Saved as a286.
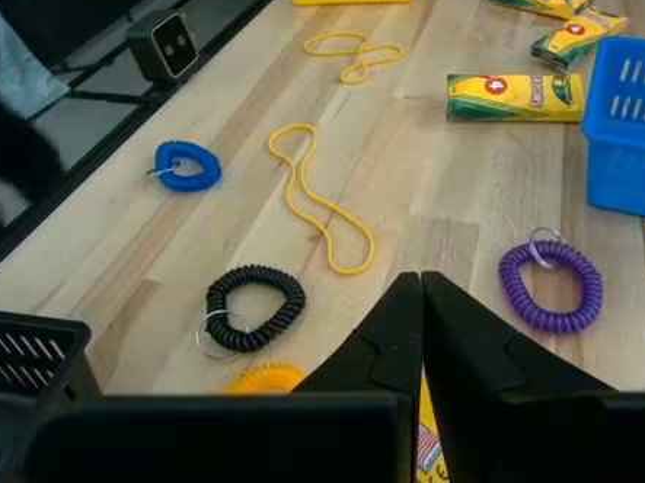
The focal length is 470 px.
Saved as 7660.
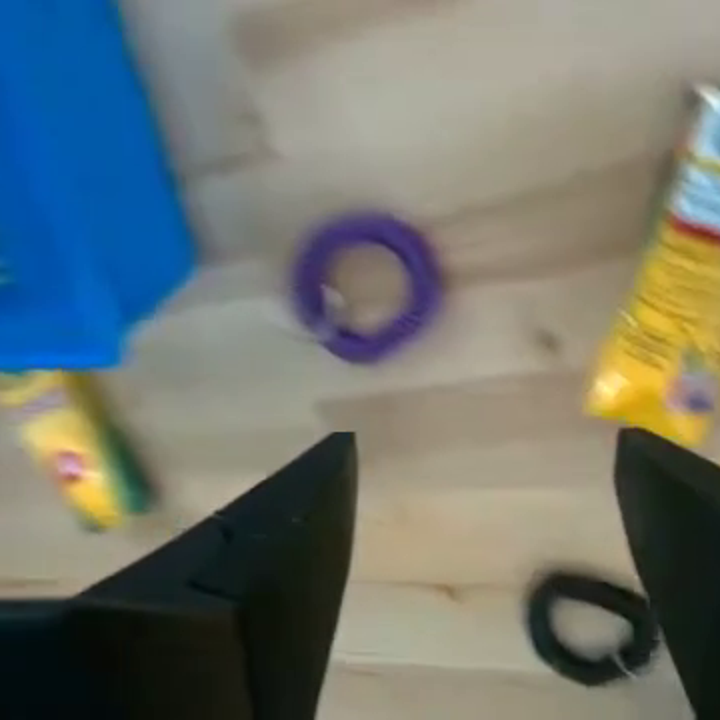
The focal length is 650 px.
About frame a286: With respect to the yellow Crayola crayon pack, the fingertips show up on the left side of the frame.
